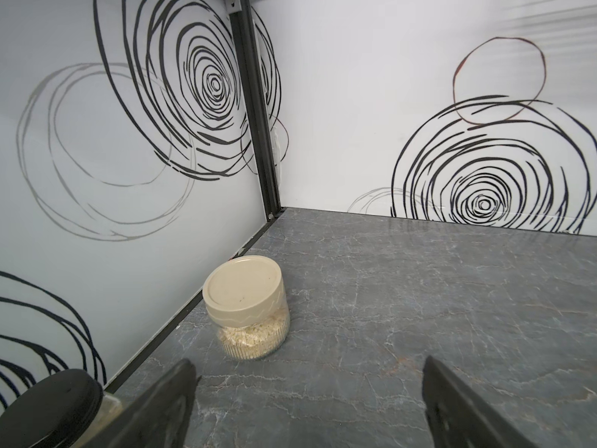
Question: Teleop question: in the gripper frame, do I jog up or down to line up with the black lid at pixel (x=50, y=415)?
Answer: Down.

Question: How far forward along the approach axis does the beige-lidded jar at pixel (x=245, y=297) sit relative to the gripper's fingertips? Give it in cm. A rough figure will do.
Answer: About 13 cm.

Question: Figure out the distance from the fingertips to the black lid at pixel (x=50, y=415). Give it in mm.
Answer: About 147 mm.

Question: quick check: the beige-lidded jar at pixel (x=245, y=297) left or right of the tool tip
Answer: Left.

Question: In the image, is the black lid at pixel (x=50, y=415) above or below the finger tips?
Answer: Below.

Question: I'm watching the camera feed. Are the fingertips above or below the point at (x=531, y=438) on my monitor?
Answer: Above.

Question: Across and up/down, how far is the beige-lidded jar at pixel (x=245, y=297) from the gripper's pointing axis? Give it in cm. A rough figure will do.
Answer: Left by 6 cm / down by 8 cm.

